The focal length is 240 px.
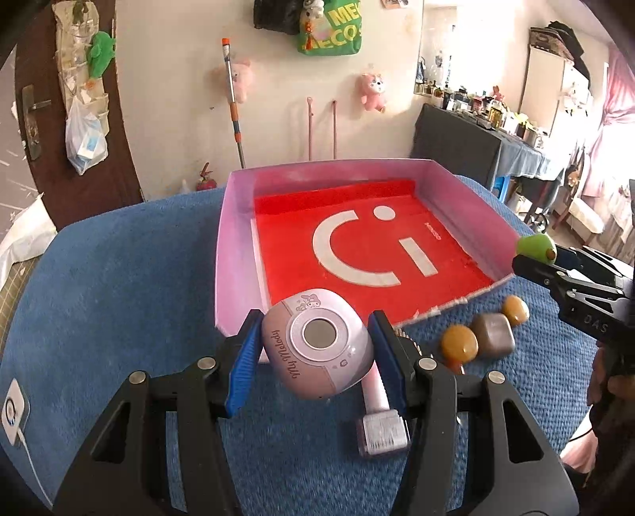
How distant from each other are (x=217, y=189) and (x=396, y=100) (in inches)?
53.78

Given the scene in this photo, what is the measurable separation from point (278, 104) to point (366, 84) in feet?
1.620

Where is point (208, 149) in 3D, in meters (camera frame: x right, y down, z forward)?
(-0.593, -0.575, 1.182)

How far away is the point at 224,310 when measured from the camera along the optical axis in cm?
15.4

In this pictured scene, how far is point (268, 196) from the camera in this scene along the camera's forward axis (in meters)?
0.310

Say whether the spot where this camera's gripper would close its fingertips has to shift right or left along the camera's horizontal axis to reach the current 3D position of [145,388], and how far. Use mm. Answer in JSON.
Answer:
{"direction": "left", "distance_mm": 54}

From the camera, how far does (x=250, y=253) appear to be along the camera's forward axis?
0.274 metres

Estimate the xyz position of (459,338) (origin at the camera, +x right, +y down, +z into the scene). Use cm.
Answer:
(12.8, 7.5, 18.1)

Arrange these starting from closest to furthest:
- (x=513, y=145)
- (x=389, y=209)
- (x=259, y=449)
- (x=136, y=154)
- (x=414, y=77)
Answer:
1. (x=259, y=449)
2. (x=389, y=209)
3. (x=513, y=145)
4. (x=136, y=154)
5. (x=414, y=77)

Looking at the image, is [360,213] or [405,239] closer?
[405,239]

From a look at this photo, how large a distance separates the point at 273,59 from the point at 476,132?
3.607 ft

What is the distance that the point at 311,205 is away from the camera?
0.332m

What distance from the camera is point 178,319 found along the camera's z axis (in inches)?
8.06

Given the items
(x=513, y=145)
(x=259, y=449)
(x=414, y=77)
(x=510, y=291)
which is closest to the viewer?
(x=259, y=449)

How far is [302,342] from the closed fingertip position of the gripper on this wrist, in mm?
36

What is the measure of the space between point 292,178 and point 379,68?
1.293 m

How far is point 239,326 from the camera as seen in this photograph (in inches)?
6.89

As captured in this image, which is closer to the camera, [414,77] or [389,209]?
[389,209]

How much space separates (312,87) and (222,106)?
1.606 ft

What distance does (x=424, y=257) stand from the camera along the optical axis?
0.905 feet

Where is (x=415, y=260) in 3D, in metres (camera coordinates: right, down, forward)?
(0.118, 0.008, 0.273)

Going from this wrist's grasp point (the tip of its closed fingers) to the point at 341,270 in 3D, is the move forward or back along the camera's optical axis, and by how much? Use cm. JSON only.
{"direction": "forward", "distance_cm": 13.0}

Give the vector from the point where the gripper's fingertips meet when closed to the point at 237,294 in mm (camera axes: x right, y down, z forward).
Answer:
(-67, 1, 72)

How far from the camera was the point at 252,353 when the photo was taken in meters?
0.092

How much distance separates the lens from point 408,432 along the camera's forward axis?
127mm

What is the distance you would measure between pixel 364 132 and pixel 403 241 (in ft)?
4.219

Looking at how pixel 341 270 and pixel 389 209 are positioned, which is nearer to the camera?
pixel 341 270
